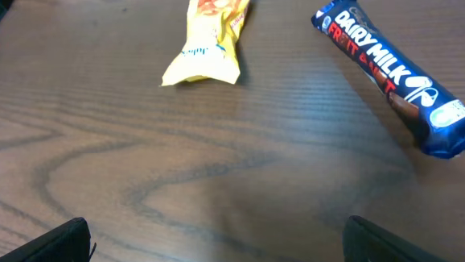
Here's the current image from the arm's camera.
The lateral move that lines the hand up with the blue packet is 0.126 metres right.
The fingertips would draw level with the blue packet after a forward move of 0.069 metres.
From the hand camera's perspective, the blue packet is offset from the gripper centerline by 0.025 metres up.
